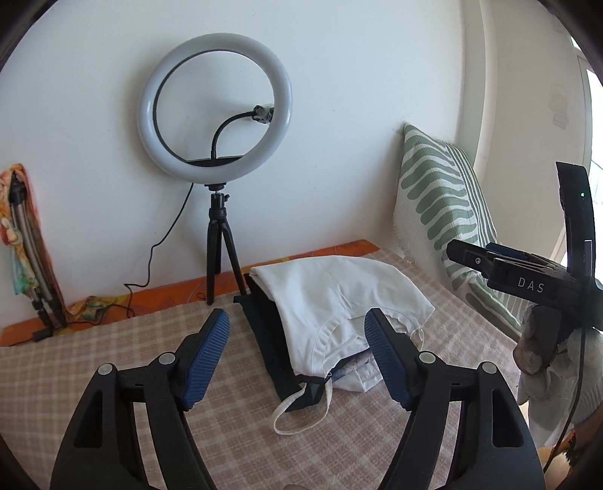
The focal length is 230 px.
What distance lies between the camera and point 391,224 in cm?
80.1

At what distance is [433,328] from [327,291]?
27.3 cm

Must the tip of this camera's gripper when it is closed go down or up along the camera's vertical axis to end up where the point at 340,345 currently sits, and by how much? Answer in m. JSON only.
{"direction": "down", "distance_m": 0.088}

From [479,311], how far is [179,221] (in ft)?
2.62

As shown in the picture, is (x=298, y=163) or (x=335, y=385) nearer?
(x=335, y=385)

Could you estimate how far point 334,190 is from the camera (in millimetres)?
582

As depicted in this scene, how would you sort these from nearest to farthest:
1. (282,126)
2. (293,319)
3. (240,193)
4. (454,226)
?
(293,319)
(282,126)
(240,193)
(454,226)

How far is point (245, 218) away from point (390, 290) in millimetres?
322

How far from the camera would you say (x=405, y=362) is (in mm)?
72

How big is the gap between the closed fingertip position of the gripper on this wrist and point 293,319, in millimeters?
153

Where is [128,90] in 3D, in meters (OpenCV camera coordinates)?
(-0.274, -0.259, 0.232)

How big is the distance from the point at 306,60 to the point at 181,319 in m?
0.57

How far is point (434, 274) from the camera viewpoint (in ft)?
2.00

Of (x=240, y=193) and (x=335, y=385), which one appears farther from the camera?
(x=240, y=193)

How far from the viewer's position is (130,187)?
318mm

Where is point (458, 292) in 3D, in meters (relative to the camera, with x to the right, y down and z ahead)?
(0.465, 0.122, 0.544)

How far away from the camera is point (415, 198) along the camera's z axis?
0.62 meters

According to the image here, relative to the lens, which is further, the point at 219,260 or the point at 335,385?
the point at 219,260

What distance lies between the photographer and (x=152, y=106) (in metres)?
0.26

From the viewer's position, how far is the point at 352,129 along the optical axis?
51.4 centimetres

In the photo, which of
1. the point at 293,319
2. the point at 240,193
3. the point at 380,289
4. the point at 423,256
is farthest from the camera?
the point at 423,256

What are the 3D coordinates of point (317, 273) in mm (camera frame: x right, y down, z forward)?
(31, 38, 367)

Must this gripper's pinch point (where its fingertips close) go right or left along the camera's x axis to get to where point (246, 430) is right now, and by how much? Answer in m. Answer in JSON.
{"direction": "left", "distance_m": 0.064}

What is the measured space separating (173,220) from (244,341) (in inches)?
10.13

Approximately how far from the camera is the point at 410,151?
600 millimetres

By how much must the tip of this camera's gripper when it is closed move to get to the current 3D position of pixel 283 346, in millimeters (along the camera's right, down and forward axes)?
(-17, 87, 146)

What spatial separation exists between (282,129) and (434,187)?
50.3 centimetres
